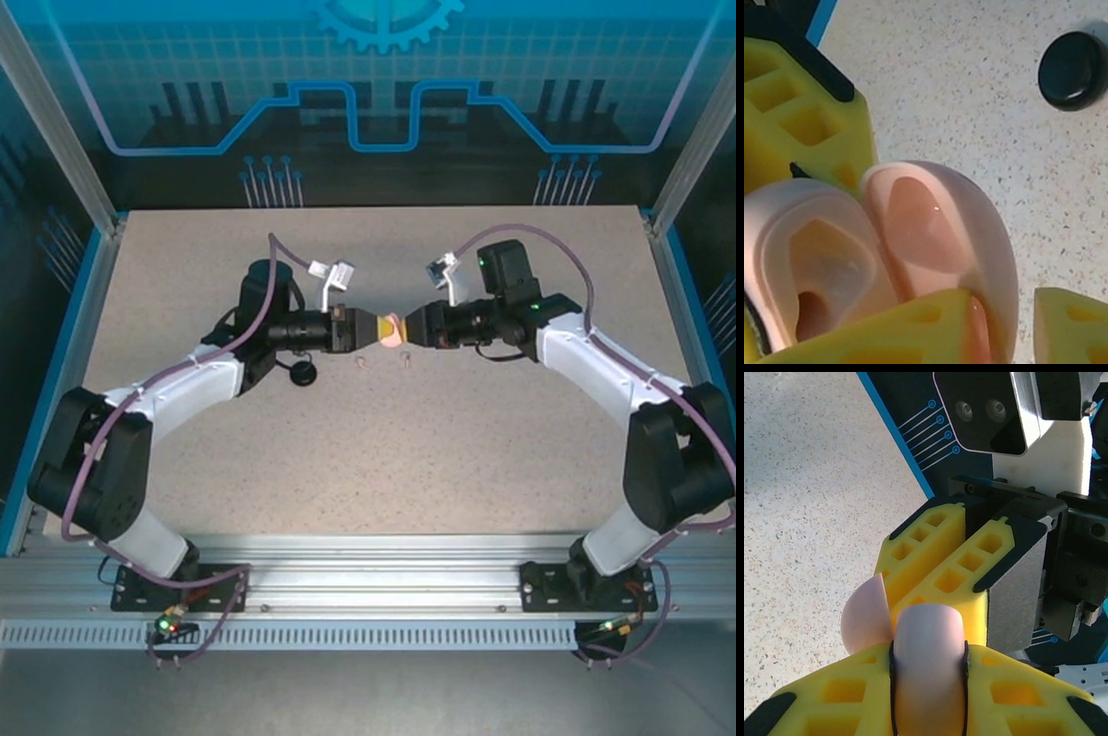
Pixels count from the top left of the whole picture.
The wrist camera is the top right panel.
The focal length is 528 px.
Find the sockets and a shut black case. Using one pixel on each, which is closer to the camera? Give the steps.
Sockets: at (811, 293), depth ≈ 8.6 cm
Shut black case: at (1075, 70), depth ≈ 31.0 cm
Compare the depths: 8.6 < 31.0
Closer to the camera: sockets
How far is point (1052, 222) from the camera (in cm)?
32.2
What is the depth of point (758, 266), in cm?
7.7
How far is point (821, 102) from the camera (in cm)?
11.5
